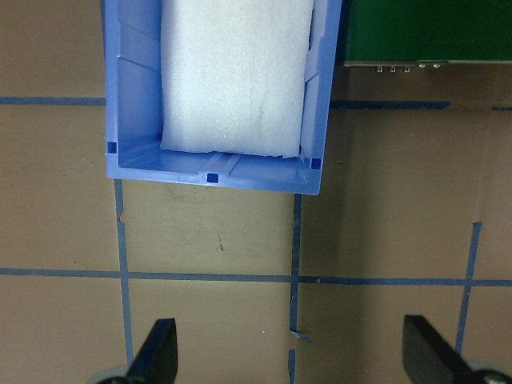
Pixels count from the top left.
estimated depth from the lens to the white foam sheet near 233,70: 42.7 cm
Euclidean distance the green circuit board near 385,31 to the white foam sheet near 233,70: 16.7 cm
